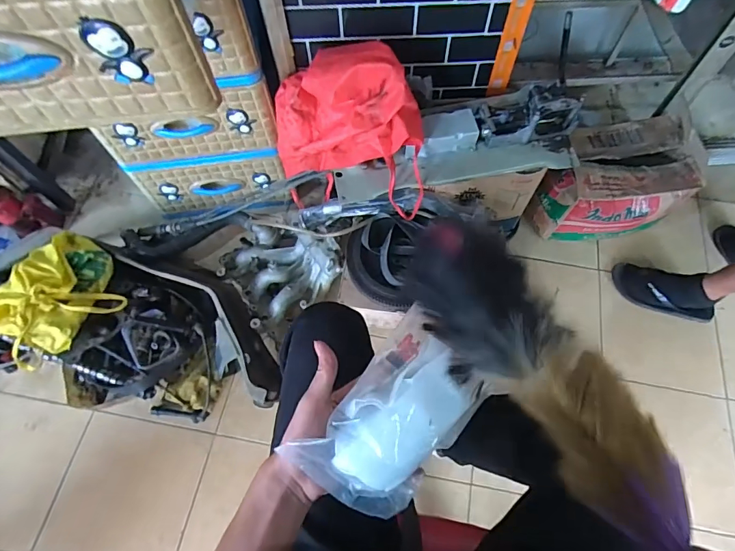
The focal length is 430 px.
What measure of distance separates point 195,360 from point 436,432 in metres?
0.785

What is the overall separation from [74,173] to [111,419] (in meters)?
0.720

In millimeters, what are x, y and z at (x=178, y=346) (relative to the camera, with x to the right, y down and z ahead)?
(-432, 162, 1008)

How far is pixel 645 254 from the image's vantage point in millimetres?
1153

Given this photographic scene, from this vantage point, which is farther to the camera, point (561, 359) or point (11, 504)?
point (11, 504)

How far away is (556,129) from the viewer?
3.031ft

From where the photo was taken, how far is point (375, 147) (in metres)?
0.873

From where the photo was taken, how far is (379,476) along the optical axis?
368 mm

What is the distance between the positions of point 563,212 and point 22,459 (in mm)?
1382

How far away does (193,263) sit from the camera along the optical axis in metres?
1.106

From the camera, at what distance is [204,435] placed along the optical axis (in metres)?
0.992

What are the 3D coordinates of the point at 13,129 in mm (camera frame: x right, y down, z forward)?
(-422, -174, 534)

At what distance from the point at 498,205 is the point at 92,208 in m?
1.111

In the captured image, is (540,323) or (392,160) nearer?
(540,323)

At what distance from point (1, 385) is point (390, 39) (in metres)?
1.199

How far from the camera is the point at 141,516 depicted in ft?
3.080

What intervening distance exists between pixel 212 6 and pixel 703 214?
1328 millimetres

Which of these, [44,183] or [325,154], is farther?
[44,183]

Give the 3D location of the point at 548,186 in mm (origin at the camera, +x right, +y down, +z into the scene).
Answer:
(461, -226, 1078)

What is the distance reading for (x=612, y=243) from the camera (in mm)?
1151

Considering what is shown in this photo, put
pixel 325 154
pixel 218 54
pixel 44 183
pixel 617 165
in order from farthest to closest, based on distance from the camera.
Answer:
pixel 44 183 → pixel 617 165 → pixel 325 154 → pixel 218 54

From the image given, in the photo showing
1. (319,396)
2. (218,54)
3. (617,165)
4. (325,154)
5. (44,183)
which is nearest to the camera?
(319,396)

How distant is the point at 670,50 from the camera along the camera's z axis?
1.058 meters
